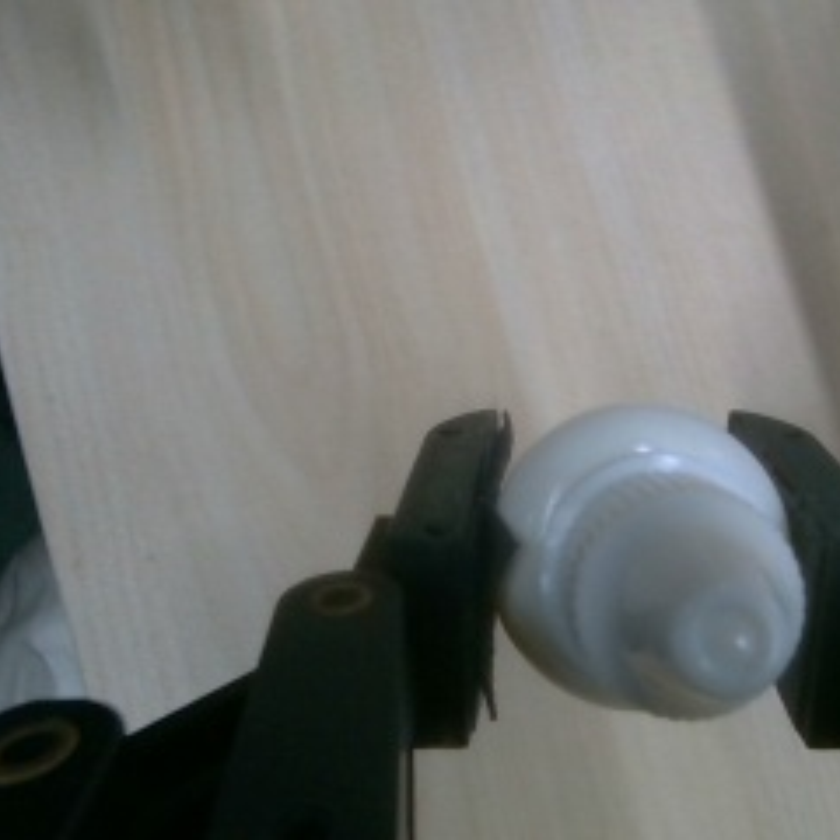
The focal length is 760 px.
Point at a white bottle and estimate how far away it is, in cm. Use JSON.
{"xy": [652, 589], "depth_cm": 7.0}
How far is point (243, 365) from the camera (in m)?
0.174
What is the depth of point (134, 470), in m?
0.172
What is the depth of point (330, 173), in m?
0.176
